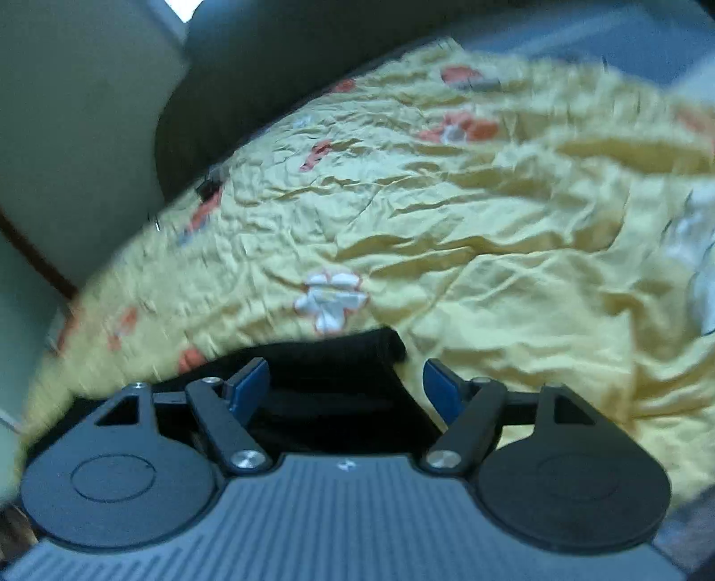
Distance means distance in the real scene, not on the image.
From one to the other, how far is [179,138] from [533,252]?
125.2 cm

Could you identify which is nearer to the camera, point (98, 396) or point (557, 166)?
point (557, 166)

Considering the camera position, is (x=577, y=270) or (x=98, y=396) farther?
(x=98, y=396)

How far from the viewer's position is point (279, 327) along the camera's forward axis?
267mm

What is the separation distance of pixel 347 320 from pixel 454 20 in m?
1.385

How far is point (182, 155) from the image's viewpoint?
1.094 m

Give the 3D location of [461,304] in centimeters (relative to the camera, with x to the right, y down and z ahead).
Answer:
(7.2, 1.3, 19.6)

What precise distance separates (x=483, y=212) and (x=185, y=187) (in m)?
1.228

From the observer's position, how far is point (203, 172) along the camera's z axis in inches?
45.34

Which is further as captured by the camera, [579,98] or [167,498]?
[579,98]

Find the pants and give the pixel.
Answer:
[340,353]

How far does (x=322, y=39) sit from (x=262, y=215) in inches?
37.36

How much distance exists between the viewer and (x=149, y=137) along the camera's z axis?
1033 millimetres

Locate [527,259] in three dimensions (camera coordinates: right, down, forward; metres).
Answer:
(0.115, -0.014, 0.186)

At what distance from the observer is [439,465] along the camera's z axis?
5.3cm

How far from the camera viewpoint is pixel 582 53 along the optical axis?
41.7 cm

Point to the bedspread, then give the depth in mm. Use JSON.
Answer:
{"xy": [492, 268], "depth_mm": 197}

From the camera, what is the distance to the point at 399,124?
404 mm

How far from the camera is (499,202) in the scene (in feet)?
0.751
